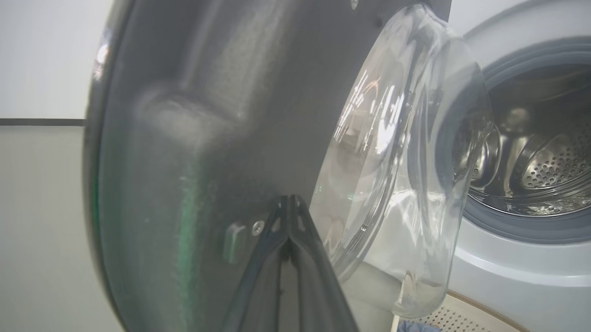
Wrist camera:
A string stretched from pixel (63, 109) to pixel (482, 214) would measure 1.592 m.
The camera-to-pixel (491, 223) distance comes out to 0.431 m.
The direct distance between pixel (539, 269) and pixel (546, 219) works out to 0.094 m.
